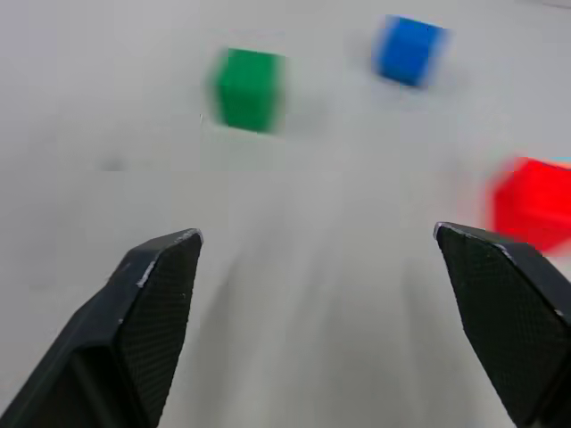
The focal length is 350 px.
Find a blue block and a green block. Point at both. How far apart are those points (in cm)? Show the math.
Blue block: pixel (411, 44), depth ≈ 19.4 cm
Green block: pixel (246, 82), depth ≈ 17.0 cm
Offset in the image plane ≈ 9.5 cm
Depth offset = 19.4 - 17.0 = 2.4 cm
Total distance = sqrt(offset in the image plane^2 + depth offset^2) = sqrt(9.5^2 + 2.4^2) = 9.8 cm
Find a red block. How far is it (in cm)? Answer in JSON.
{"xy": [532, 200], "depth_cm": 13.8}
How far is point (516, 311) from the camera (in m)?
0.067
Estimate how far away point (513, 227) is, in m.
0.146
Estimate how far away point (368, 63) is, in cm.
22.0
